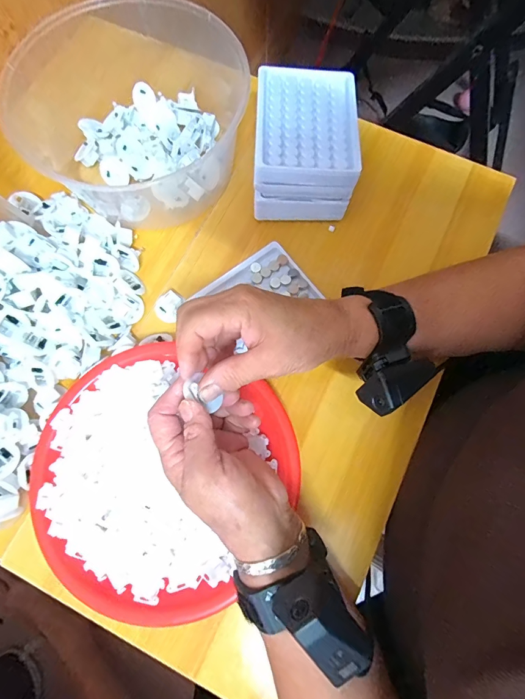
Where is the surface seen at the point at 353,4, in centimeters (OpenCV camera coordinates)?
(25.9, -98.6, 101.7)

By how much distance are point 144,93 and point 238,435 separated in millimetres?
409

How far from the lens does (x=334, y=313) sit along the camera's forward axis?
26.8 cm

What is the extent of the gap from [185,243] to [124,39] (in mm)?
285

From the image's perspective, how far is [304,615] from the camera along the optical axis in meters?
0.190

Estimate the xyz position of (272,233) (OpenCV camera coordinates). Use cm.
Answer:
(1.1, -12.9, 39.5)

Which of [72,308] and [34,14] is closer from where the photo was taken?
[72,308]

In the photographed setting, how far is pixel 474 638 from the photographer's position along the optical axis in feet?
0.649

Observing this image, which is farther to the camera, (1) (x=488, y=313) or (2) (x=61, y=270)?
(2) (x=61, y=270)

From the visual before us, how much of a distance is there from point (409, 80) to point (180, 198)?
1189 mm

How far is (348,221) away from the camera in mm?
396

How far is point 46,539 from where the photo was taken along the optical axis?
29.9cm

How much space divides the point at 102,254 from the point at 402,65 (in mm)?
1254

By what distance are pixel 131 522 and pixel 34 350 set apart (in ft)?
0.596

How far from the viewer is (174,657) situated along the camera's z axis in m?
0.301

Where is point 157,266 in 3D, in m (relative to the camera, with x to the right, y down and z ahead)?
(-0.114, -0.090, 0.387)

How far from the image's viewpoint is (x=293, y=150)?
333mm

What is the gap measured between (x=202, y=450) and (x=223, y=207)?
11.19 inches

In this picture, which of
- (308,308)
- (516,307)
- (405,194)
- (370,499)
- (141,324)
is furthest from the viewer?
(405,194)

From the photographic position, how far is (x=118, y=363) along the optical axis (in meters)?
0.333

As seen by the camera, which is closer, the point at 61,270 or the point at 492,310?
the point at 492,310

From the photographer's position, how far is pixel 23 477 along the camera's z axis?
12.32 inches

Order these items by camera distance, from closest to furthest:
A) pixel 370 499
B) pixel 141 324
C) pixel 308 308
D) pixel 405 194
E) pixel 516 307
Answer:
pixel 308 308 → pixel 516 307 → pixel 370 499 → pixel 141 324 → pixel 405 194
